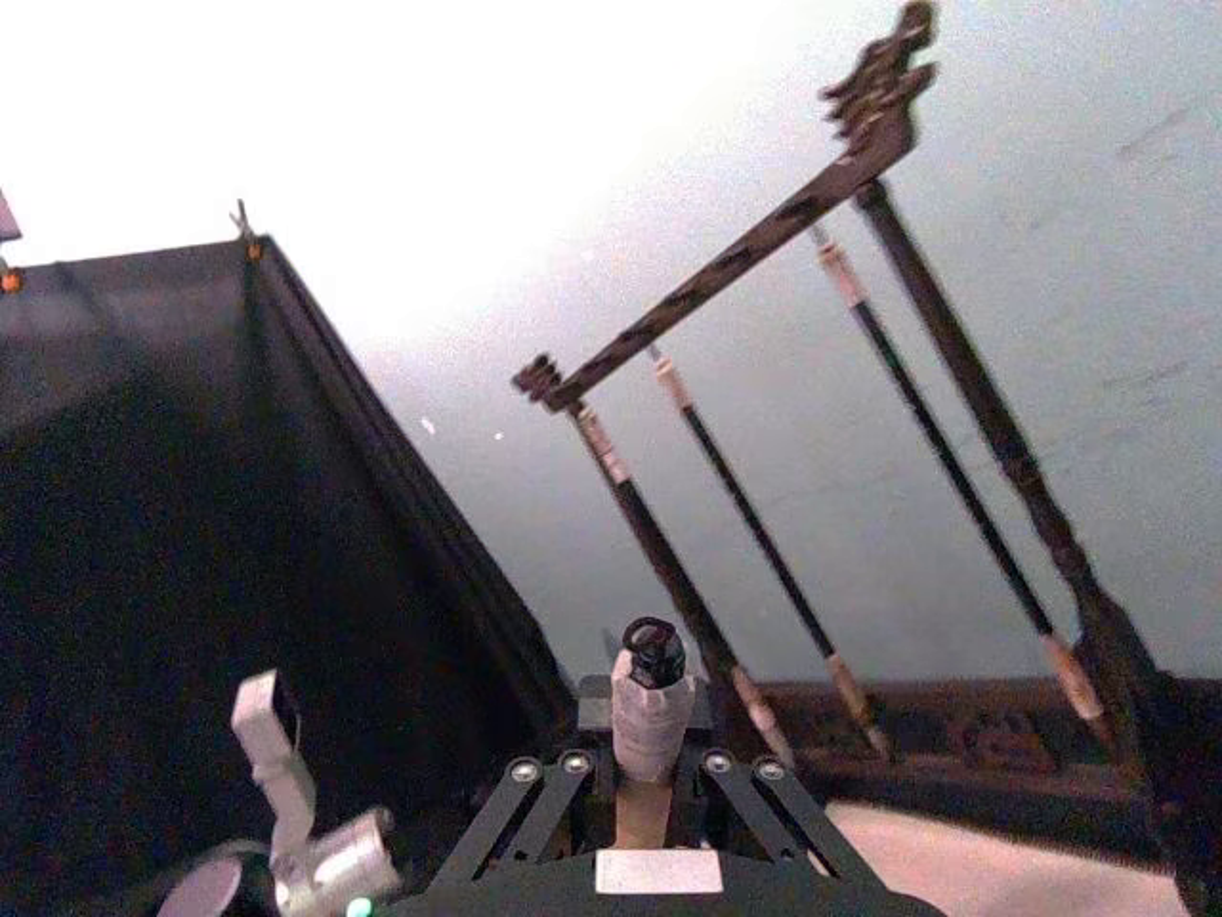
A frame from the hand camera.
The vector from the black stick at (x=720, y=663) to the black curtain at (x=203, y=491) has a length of 83.5cm.
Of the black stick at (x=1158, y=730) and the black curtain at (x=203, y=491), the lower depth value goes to the black stick.
